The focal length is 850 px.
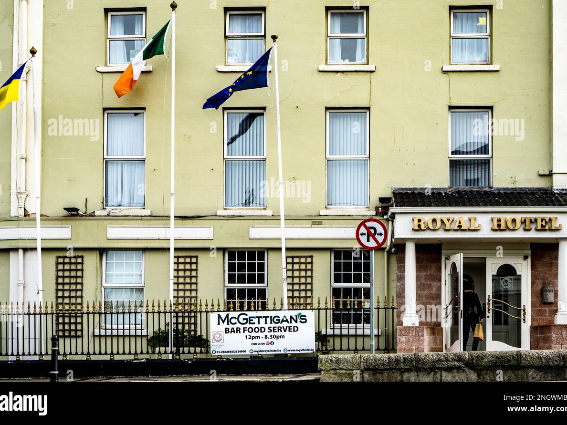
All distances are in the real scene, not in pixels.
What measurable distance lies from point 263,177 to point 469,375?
8175 mm

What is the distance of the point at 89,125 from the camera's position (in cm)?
2129

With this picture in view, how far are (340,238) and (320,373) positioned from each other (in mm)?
5375

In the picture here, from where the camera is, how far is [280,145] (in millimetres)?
20860

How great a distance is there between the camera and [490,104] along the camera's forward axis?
68.2 feet

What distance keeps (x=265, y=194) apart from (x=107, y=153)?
4.15m

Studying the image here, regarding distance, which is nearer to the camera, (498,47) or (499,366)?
(499,366)

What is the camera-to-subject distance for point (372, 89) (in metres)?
21.0

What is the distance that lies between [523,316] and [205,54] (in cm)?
1005

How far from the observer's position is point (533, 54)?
2078 centimetres

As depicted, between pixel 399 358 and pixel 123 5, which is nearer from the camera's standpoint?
pixel 399 358

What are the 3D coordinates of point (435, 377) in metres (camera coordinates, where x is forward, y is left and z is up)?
(15.05, -2.70, -2.94)

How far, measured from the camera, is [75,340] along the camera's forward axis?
67.0 ft

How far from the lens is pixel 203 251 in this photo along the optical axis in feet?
68.9

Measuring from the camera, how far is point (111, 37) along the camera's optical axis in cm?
2148

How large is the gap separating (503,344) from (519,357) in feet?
16.2

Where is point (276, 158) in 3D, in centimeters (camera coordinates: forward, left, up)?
(2109, 17, 134)

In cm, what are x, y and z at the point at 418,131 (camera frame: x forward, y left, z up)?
(2093, -335, 201)

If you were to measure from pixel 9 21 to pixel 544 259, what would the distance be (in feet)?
47.4

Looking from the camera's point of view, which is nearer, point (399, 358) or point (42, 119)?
point (399, 358)

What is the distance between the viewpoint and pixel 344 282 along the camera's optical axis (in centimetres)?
2093
